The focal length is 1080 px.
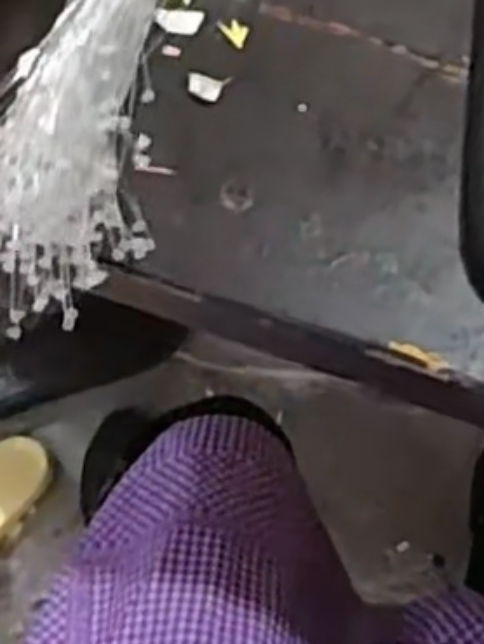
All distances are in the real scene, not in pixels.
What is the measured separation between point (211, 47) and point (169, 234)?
8.7cm

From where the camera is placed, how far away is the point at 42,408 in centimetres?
135.4

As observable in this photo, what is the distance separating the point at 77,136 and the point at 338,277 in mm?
118

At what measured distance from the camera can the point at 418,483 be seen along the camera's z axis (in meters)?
1.255

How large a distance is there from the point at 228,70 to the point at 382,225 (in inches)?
3.77

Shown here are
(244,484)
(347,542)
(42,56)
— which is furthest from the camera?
(347,542)

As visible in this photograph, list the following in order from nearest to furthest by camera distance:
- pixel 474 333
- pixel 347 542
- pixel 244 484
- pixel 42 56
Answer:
pixel 474 333
pixel 42 56
pixel 244 484
pixel 347 542

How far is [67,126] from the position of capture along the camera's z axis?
0.438m

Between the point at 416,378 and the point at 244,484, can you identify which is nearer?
the point at 416,378

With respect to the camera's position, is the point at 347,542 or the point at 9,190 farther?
the point at 347,542

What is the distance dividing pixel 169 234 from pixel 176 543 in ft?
1.189

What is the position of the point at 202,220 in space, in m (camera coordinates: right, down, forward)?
(-0.015, -0.041, 0.435)

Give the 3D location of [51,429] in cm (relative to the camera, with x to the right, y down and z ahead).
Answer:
(-22.7, 12.9, 134.6)

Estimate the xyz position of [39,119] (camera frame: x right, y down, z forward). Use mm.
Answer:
(-79, -81, 439)

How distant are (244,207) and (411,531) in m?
0.901

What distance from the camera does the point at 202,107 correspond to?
450 mm

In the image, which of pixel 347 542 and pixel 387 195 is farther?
pixel 347 542

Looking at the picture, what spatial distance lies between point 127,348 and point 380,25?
3.007 feet

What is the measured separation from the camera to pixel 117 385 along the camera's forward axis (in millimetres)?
1347

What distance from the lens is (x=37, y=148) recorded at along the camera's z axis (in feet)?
1.433

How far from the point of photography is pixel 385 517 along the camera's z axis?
4.202 feet

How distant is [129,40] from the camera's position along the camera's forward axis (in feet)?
1.497

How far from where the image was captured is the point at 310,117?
0.445 m
